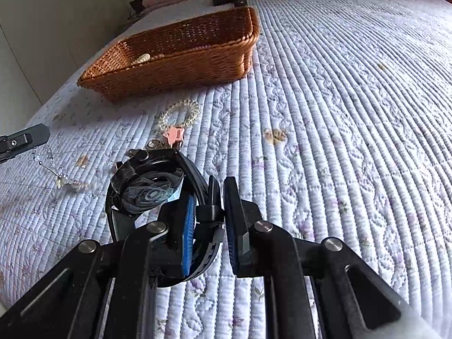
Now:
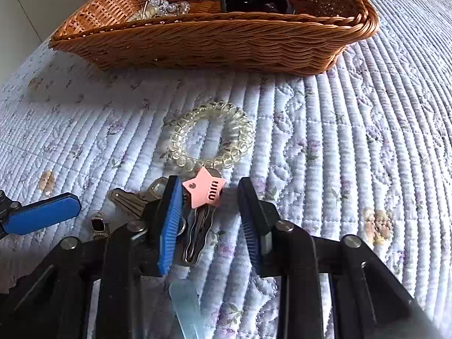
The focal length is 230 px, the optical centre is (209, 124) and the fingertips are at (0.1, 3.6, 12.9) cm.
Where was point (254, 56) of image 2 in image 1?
[199, 74]
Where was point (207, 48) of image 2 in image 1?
[174, 75]
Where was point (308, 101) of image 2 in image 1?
[233, 91]
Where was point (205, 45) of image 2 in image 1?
[172, 73]
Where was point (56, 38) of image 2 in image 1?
[82, 79]
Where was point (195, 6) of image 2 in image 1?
[167, 56]
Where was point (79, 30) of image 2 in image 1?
[94, 75]
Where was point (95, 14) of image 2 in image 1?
[103, 67]
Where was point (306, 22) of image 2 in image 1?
[215, 47]
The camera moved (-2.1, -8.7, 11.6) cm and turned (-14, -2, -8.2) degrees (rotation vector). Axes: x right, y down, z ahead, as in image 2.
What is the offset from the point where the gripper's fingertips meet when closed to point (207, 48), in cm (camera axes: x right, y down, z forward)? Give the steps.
Match in image 1: (174, 75)
Lens distortion: small
Corrected for the turn = (174, 75) rotated by (14, 2, 8.2) degrees = (192, 8)
Parallax in y = 8 - 48 = -40 px
Pixels from centre = 8 - 124 = -116 px
Depth = (focal length * move down - pixels from centre * move ahead) / parallax = (230 * (-8.7) - (-116) * 11.6) / (-40) = (-2001 - (-1345.6)) / (-40) = -655.4 / (-40) = 16.4 cm
Right of the camera: about -0.1 cm
Down from the camera: about -5.7 cm
From the fingertips = (right, down, depth) - fingertips = (-0.1, -5.7, 16.4) - (0.1, 3.6, 12.9) = (-0.2, -9.3, 3.5) cm
Between the fingers? no
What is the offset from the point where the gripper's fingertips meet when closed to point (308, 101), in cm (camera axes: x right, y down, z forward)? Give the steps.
Match in image 1: (233, 91)
Lens distortion: small
Corrected for the turn = (233, 91) rotated by (14, 2, 8.2) degrees = (252, 35)
Parallax in y = 35 - 101 = -66 px
Pixels from centre = 35 - 124 = -89 px
Depth = (focal length * move down - pixels from centre * move ahead) / parallax = (230 * (-8.7) - (-89) * 11.6) / (-66) = (-2001 - (-1032.4)) / (-66) = -968.6 / (-66) = 14.7 cm
Right of the camera: about 6.8 cm
Down from the camera: about -1.6 cm
From the fingertips = (right, down, depth) - fingertips = (6.8, -1.6, 14.7) - (0.1, 3.6, 12.9) = (6.7, -5.2, 1.8) cm
Between the fingers? no
